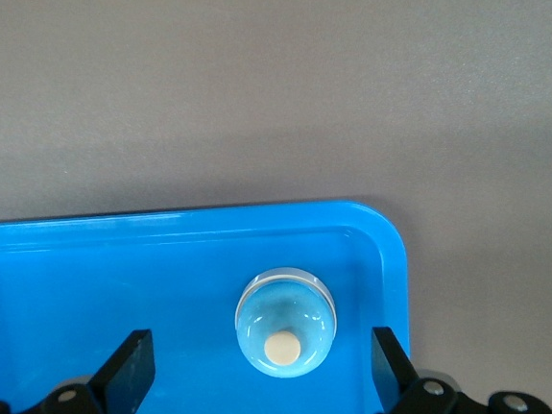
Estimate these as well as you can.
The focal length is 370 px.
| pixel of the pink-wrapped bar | not in view |
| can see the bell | yes |
